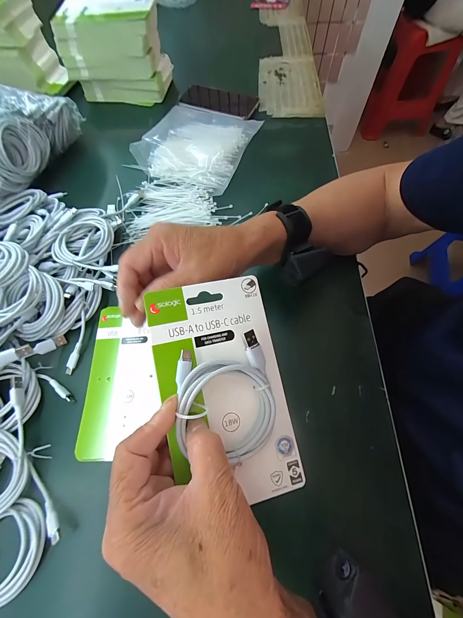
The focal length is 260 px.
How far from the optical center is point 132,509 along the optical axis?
143mm

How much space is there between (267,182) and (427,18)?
114.4 centimetres

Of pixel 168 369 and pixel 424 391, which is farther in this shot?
pixel 424 391

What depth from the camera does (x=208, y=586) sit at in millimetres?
129

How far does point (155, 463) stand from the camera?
18.7 cm

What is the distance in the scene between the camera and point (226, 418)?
21.0cm

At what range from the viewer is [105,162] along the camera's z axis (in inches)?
21.85

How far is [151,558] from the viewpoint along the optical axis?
13.3cm

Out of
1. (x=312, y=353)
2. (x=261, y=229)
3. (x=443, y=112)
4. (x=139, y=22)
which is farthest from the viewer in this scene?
(x=443, y=112)

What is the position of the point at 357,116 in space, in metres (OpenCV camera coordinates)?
(0.682, -1.043, 1.398)

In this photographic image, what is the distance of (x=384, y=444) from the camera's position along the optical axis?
0.274 meters

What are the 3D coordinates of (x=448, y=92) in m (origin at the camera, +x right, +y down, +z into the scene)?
(1.106, -1.106, 1.315)

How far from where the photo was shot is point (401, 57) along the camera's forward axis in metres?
1.104

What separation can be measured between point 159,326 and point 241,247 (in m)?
0.110

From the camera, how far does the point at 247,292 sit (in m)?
0.230

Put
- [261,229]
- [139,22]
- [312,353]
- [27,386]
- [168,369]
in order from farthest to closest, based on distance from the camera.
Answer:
[139,22], [312,353], [27,386], [261,229], [168,369]

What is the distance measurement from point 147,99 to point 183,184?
25.7cm

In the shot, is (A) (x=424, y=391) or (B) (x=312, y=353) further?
(B) (x=312, y=353)

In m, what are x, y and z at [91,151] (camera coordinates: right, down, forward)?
(-0.291, -0.326, 0.535)

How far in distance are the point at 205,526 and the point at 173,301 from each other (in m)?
0.150

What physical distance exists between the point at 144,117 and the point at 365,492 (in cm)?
75.9

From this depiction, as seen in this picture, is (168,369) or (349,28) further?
(349,28)

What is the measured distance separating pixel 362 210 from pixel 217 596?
1.221 ft
